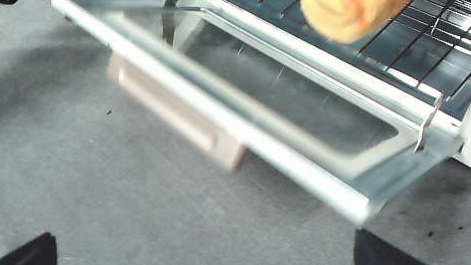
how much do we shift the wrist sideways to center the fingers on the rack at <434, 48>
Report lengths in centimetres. 20.8 centimetres to the right
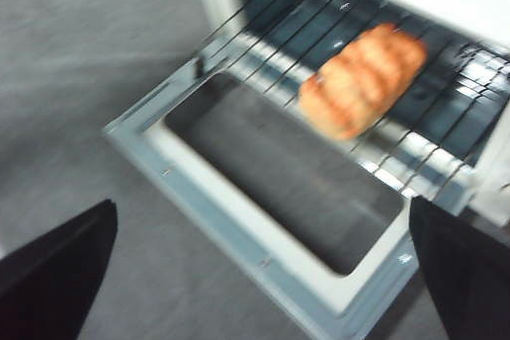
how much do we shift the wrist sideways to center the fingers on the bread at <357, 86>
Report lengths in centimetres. 6.7 centimetres to the right
